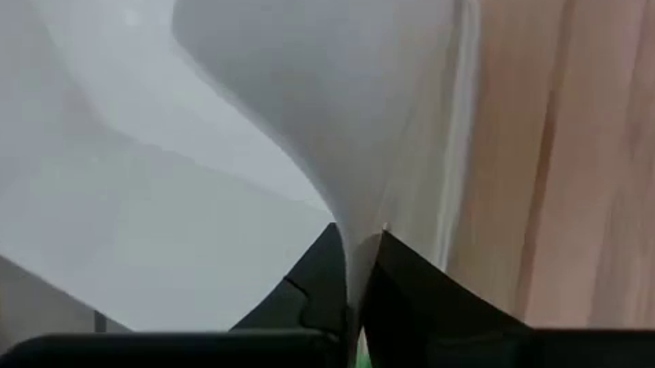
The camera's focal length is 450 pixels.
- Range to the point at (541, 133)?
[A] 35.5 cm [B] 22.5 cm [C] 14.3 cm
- A
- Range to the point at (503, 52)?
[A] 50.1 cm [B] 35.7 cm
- B
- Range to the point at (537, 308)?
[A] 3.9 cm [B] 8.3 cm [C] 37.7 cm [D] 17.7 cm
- C
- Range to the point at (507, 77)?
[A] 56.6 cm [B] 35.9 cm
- B
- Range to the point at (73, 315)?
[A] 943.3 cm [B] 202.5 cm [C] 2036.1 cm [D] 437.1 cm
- B
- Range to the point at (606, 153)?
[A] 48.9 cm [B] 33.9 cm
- B
